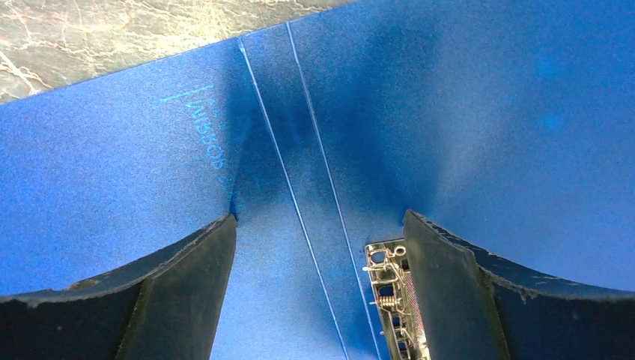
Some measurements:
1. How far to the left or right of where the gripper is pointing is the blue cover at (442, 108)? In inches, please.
2.0 inches right.
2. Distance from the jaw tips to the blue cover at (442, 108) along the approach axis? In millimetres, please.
Close to 27 millimetres.
